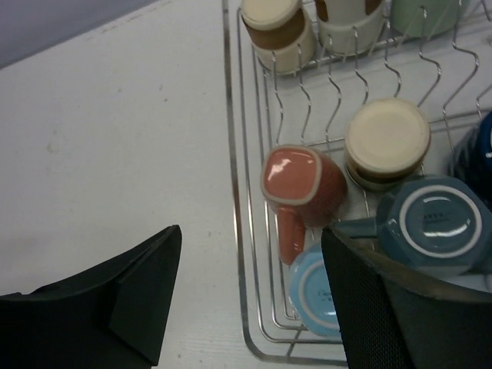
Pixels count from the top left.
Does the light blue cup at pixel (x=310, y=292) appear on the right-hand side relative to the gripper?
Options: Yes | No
Yes
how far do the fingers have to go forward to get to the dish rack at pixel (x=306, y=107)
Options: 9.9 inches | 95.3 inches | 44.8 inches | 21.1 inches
9.9 inches
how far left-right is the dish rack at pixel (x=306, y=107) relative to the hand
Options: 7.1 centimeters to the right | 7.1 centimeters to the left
7.1 centimeters to the right
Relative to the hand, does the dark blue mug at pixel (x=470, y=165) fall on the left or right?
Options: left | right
right
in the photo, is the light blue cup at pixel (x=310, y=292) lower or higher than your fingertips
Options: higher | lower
lower
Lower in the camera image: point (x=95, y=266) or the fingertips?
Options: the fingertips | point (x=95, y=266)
point (x=95, y=266)
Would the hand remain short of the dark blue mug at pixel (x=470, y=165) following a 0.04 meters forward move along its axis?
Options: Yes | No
Yes
